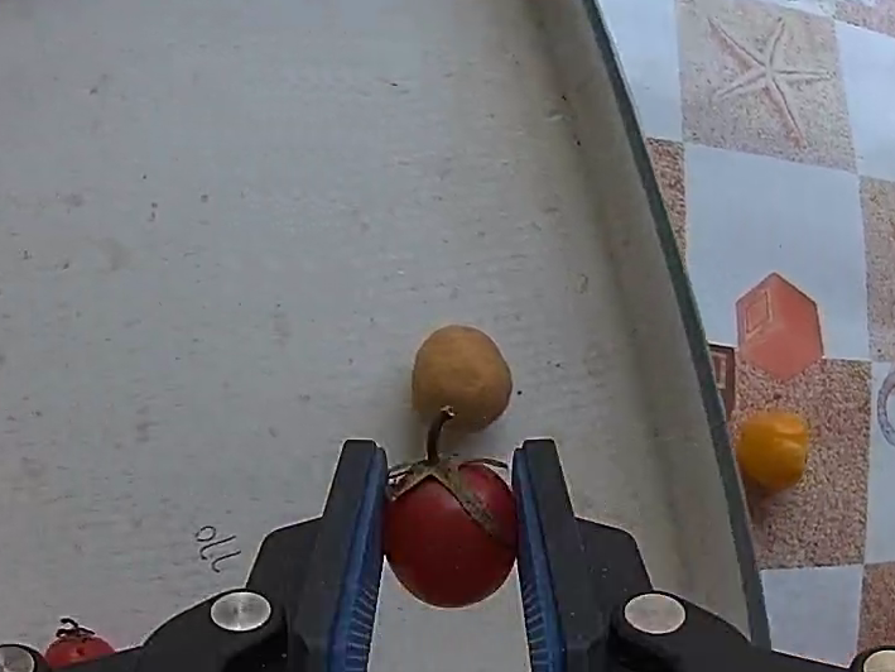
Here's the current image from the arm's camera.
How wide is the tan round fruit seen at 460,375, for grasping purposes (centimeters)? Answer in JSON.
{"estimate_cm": 2.4}
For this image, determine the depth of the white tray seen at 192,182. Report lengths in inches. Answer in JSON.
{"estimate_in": 8.1}
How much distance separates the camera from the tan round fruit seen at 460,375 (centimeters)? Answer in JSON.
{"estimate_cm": 17.7}
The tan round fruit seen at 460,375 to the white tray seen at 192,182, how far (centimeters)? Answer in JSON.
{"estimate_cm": 9.2}
